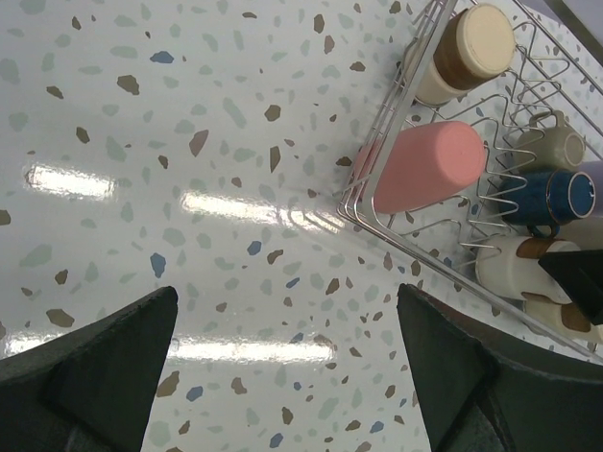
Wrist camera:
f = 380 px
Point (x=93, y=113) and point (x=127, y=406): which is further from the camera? Point (x=93, y=113) is the more distant one.
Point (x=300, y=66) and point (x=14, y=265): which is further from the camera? Point (x=300, y=66) is the more distant one.
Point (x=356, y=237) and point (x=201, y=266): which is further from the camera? Point (x=356, y=237) is the more distant one.
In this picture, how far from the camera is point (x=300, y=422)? About 38.3 cm.
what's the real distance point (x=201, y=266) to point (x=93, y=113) 15.7 cm
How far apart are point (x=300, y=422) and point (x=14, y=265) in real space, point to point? About 29.6 cm.
